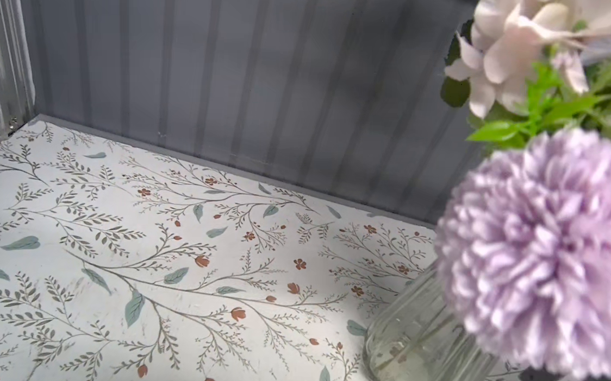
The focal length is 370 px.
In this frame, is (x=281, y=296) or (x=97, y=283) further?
(x=281, y=296)

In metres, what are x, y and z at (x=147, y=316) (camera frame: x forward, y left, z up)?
(0.318, 0.148, -0.110)

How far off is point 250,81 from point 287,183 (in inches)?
6.36

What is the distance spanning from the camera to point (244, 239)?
440mm

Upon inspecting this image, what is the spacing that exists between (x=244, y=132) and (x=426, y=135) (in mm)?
268

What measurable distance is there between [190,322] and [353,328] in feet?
0.564

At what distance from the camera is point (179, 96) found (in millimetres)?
534

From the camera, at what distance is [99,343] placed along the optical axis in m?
0.285

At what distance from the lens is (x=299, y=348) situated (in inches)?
13.54

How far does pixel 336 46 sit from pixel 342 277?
0.911 feet

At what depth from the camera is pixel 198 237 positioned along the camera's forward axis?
0.417m

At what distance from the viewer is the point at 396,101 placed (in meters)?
0.538

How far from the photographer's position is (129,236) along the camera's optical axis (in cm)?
38.7

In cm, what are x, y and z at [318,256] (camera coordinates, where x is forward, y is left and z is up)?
(45.8, -1.6, -8.0)

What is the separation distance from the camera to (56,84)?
52.4 centimetres

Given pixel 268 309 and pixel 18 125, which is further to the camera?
pixel 18 125

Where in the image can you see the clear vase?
[421, 357]

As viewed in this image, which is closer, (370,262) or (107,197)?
(107,197)
